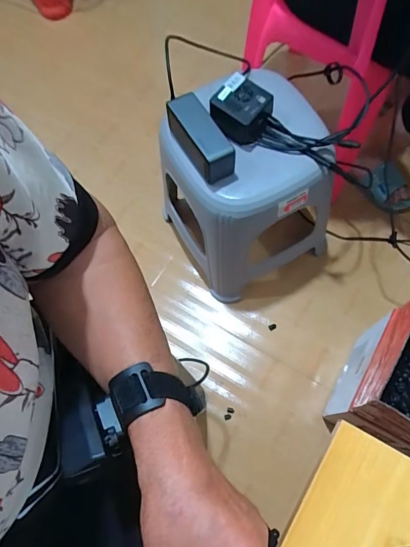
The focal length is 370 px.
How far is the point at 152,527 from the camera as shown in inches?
8.20

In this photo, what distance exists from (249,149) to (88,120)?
1.872 ft

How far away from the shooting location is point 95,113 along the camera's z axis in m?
1.062

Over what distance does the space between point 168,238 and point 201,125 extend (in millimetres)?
358

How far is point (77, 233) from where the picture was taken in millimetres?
284

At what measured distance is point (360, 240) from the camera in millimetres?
880

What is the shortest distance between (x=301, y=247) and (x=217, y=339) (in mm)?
274

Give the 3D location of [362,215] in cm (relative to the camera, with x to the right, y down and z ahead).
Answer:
(39.3, -13.9, 91.9)

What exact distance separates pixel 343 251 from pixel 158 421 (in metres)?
0.750

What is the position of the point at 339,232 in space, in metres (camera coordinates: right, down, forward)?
(0.323, -0.093, 0.884)

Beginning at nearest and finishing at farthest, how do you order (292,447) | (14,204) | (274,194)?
(14,204) → (274,194) → (292,447)

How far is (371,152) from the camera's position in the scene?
852 mm

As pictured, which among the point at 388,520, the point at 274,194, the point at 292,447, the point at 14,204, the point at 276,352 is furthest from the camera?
the point at 276,352

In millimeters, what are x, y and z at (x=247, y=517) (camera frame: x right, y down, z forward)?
(26, 154, 214)

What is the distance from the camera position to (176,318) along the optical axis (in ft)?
2.851

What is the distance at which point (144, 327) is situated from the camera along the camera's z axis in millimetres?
286

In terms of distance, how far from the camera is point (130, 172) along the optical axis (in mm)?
1046

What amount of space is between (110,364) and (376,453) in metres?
0.221

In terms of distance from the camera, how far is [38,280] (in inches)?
11.40

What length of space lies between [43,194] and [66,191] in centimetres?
1.9

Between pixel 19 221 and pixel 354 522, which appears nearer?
pixel 19 221

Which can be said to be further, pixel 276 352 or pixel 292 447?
pixel 276 352

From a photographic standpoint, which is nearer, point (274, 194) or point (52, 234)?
point (52, 234)
